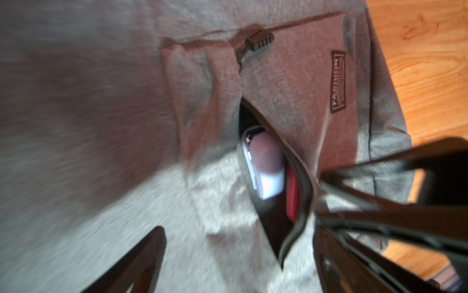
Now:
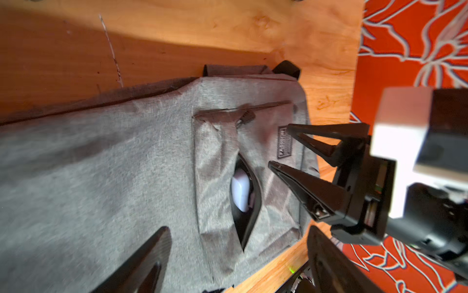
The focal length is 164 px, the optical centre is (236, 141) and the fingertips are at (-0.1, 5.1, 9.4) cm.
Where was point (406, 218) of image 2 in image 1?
out of view
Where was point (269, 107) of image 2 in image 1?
[299, 24]
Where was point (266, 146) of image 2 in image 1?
[302, 87]
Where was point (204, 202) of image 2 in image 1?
[200, 183]
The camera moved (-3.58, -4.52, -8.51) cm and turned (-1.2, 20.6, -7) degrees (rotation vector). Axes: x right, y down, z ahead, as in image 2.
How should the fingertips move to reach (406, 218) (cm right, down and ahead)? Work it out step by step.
Same point in image 1: out of view, so can't triangulate
Depth ≈ 16.1 cm
Right of the camera ≈ 16.7 cm
Down from the camera ≈ 7.0 cm
From the fingertips = (right, down, depth) - fingertips = (16.7, 7.0, 16.1) - (-0.1, 5.1, 9.4) = (16.8, 1.9, 6.7) cm
Between the fingers? no
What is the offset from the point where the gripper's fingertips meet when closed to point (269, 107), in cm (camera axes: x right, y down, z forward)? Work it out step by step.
Same point in image 1: (299, 24)
Lens distortion: small
Corrected for the turn = (299, 24) rotated by (1.2, -20.6, 7) degrees = (251, 33)
Parallax in y = 33 - 107 = -74 px
Pixels from centre = 33 - 141 = -108 px
Depth = (focal length * move down - pixels from centre * move ahead) / parallax = (164 * (-4.52) - (-108) * (-8.51)) / (-74) = (-741.28 - 919.08) / (-74) = -1660.36 / (-74) = 22.4 cm
Right of the camera ≈ 4.4 cm
Down from the camera ≈ -4.4 cm
From the fingertips = (right, down, depth) - fingertips = (4.4, -4.4, 22.4) - (-0.1, 5.1, 9.4) = (4.5, -9.5, 13.0) cm
Between the fingers? no
